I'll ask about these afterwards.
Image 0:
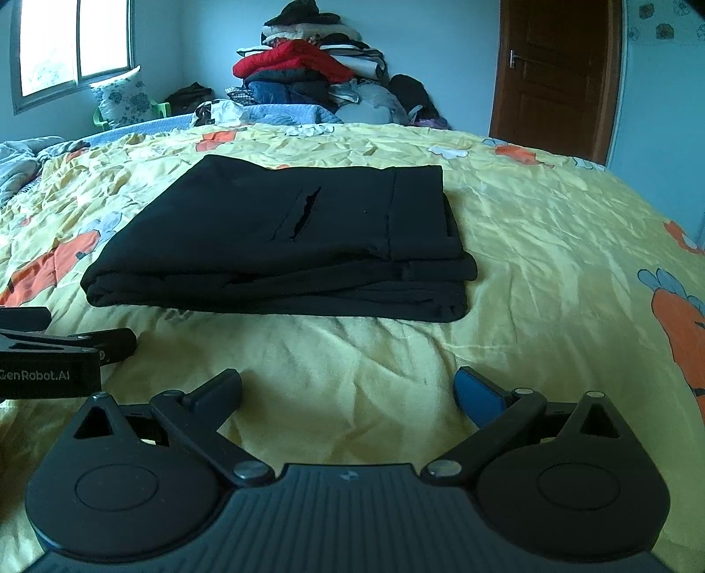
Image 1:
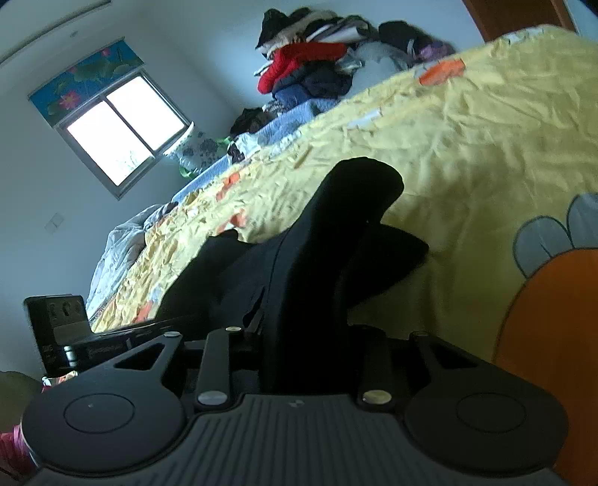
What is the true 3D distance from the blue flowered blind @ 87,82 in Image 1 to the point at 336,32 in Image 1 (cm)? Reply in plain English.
The real-world distance between the blue flowered blind @ 87,82 in Image 1 and the point at 336,32 in Image 1 is approximately 243.8 centimetres.
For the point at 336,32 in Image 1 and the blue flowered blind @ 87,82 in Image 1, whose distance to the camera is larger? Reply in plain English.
Comparing how far the point at 336,32 in Image 1 and the blue flowered blind @ 87,82 in Image 1 are from the camera, the farther is the blue flowered blind @ 87,82 in Image 1.
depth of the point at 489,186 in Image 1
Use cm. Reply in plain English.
The camera sees the point at 489,186 in Image 1 at a depth of 14.7 centimetres.
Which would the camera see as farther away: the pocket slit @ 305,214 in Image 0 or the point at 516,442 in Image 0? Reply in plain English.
Ranking the pocket slit @ 305,214 in Image 0 and the point at 516,442 in Image 0 by depth, the farther comes out as the pocket slit @ 305,214 in Image 0.
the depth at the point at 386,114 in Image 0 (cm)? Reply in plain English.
The point at 386,114 in Image 0 has a depth from the camera of 173.2 centimetres.
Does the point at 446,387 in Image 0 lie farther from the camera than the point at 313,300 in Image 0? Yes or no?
no
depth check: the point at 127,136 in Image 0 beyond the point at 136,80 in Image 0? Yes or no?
no
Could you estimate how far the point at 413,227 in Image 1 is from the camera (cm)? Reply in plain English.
The camera is separated from the point at 413,227 in Image 1 by 17.3 centimetres.
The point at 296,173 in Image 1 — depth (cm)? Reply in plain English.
The photo places the point at 296,173 in Image 1 at a depth of 41.0 centimetres.
